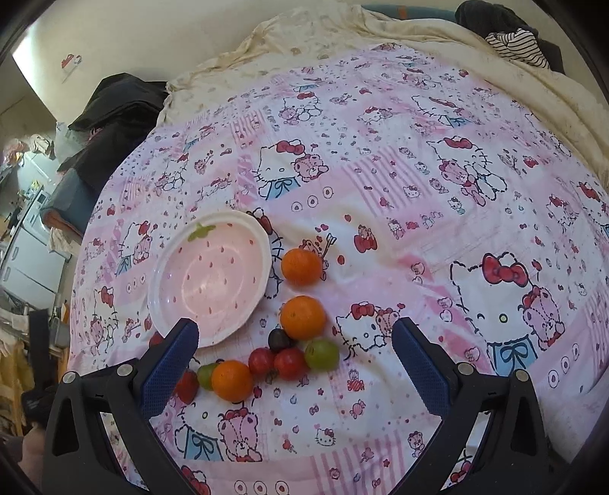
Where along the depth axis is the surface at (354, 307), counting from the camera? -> Roughly 21.9 cm
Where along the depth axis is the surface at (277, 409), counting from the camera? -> Roughly 18.7 cm
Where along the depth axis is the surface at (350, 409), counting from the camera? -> Roughly 16.7 cm
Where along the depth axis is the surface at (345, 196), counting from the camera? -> Roughly 27.6 cm
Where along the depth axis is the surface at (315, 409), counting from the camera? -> Roughly 17.7 cm
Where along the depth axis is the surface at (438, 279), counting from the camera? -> Roughly 20.0 cm
